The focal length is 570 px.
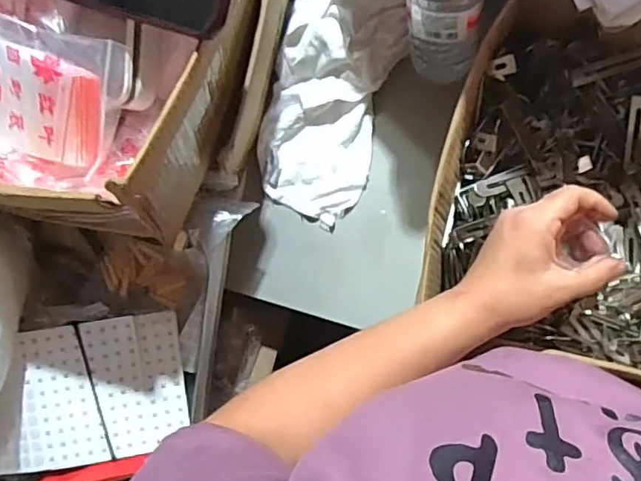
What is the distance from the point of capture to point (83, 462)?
1.714 feet

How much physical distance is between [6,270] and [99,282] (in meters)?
0.076

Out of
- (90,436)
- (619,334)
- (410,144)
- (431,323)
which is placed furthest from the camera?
(410,144)

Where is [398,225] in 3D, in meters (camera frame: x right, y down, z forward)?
(0.080, -0.014, 0.581)

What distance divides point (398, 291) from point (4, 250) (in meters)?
0.359

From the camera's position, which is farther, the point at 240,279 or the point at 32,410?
the point at 240,279

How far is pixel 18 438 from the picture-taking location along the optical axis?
20.71 inches

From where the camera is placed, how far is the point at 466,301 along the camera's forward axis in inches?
15.62

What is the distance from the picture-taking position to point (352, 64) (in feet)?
1.867

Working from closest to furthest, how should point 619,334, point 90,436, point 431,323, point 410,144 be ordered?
1. point 431,323
2. point 619,334
3. point 90,436
4. point 410,144

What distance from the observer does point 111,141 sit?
45.8 cm

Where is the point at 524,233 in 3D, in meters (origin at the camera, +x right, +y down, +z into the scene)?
(0.140, -0.004, 0.387)

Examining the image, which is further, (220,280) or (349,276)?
(349,276)

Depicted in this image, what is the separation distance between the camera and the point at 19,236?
541mm

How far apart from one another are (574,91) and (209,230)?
0.357 meters

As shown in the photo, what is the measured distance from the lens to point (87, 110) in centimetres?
43.7

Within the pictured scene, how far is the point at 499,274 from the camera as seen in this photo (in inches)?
15.45

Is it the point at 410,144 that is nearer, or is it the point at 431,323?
the point at 431,323

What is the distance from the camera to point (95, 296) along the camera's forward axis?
1.779 ft

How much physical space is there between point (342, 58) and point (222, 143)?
0.156 meters

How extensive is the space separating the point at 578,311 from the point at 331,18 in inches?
13.86

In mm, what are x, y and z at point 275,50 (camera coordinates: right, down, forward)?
(-43, -186, 580)

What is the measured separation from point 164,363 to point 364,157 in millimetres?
280
